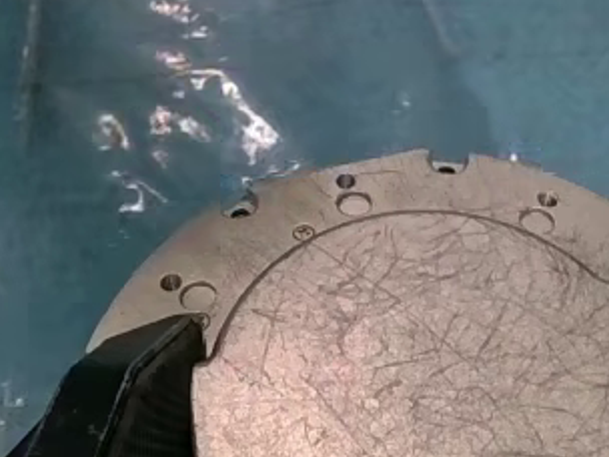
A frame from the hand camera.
* **camera depth of the housing seen at (429, 409):** 0.087 m
* **depth reading for the spot at pixel (21, 245):** 0.160 m
* **farther of the spot at pixel (427, 169) and the spot at pixel (281, 45):** the spot at pixel (281, 45)
* **distance camera to the spot at pixel (529, 235):** 0.105 m
* **larger camera distance the spot at pixel (581, 253) or the spot at pixel (165, 397):** the spot at pixel (581, 253)
* **the spot at pixel (445, 309) distance from lens:** 0.097 m
* **the housing seen at (429, 409) / the spot at pixel (21, 245) distance:** 0.103 m
* **distance the spot at pixel (427, 169) to the spot at pixel (445, 309):** 0.031 m
